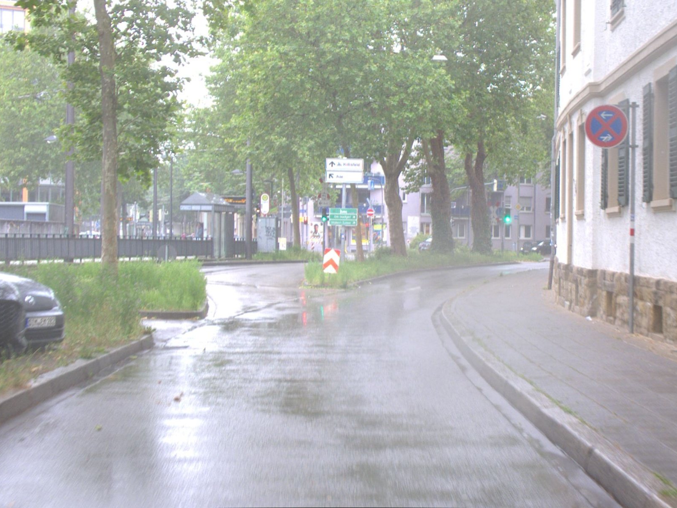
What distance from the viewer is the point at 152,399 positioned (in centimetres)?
1238

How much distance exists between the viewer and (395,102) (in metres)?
56.0

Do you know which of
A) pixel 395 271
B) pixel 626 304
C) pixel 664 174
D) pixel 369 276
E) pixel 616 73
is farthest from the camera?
pixel 395 271

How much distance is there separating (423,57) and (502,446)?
1868 inches

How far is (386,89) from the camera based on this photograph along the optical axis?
5602cm

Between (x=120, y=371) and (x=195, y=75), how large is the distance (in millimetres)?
17088

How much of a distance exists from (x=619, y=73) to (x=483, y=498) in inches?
652

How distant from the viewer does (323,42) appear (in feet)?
188

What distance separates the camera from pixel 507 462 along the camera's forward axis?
9103 mm

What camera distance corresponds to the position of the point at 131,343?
1755 cm

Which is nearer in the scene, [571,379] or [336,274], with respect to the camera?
[571,379]

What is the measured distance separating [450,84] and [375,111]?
9.96 ft

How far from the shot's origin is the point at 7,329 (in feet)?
44.8

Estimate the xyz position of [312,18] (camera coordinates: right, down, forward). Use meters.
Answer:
(-0.98, -8.91, 55.32)

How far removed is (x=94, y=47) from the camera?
30502mm

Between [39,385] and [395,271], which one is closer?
[39,385]

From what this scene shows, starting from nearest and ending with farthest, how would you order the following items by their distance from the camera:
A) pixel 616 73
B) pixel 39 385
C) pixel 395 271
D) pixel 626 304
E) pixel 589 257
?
pixel 39 385
pixel 626 304
pixel 616 73
pixel 589 257
pixel 395 271

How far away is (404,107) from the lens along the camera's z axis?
56.1m

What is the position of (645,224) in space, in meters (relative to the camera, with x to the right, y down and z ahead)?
(4.17, -0.39, 19.70)

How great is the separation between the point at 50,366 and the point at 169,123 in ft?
56.8

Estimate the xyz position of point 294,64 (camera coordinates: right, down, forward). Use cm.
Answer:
(-162, -698, 5370)

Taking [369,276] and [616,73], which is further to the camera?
[369,276]

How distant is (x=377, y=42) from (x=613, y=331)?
36.7 metres
